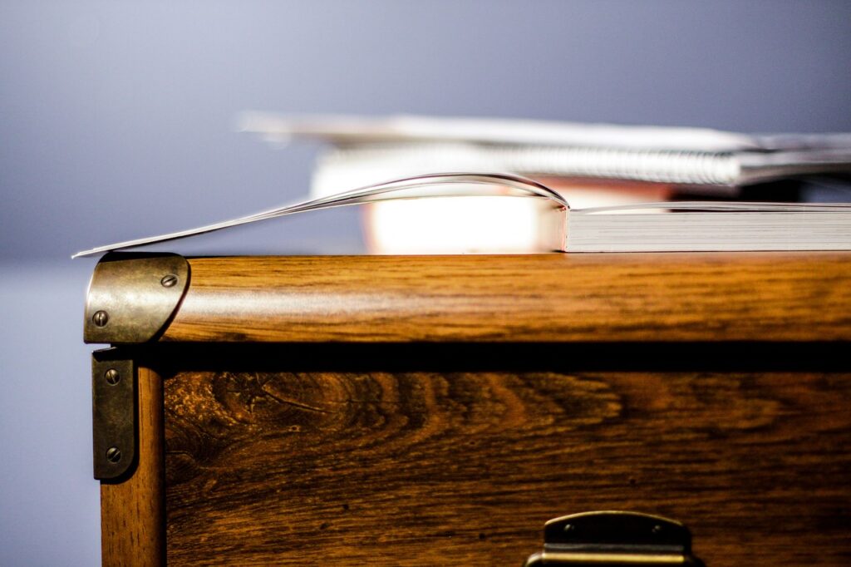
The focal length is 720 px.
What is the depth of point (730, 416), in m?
0.28
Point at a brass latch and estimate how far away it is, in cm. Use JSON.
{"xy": [613, 540], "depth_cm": 28.9}
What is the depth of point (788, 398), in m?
0.28
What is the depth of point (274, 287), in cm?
27.7
